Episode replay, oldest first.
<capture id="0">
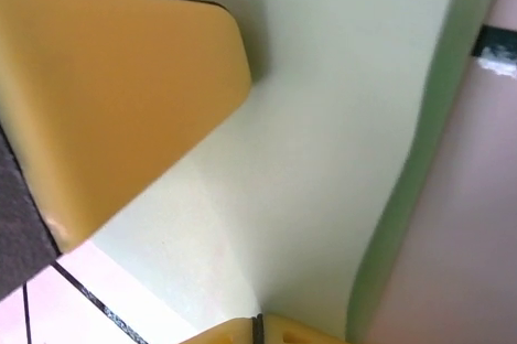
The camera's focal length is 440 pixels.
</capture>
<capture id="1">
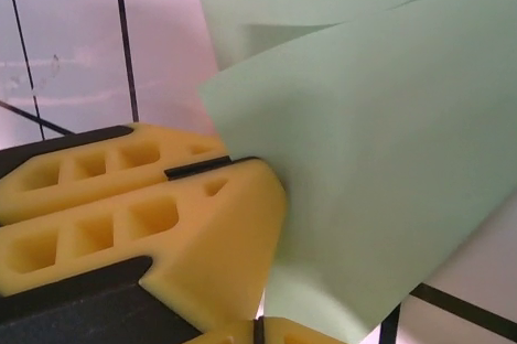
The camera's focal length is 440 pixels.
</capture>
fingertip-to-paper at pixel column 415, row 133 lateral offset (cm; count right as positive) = 2.8
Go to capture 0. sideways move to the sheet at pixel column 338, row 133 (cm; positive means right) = 1.3
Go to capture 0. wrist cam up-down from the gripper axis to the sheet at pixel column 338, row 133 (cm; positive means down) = -4.7
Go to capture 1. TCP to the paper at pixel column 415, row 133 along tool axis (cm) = 0.7
